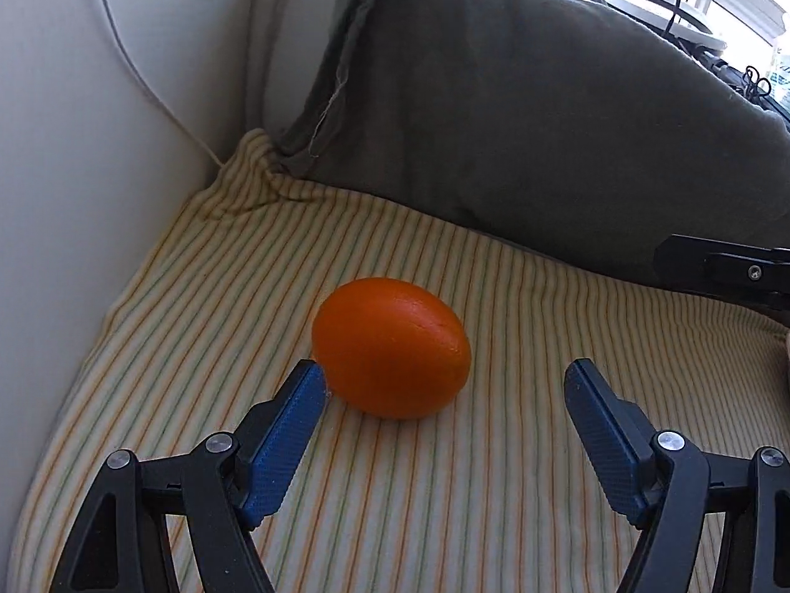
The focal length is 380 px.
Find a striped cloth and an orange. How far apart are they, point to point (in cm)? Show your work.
Striped cloth: at (516, 535), depth ≈ 14.1 cm
Orange: at (392, 347), depth ≈ 15.1 cm
Gap across the image ≈ 10.5 cm
Depth gap = 15.1 - 14.1 = 1.0 cm
Total distance = √(gap across the image² + depth gap²) = √(10.5² + 1.0²) = 10.5 cm
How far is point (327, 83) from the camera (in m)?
0.21
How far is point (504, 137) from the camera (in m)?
0.25
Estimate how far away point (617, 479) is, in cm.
7.0
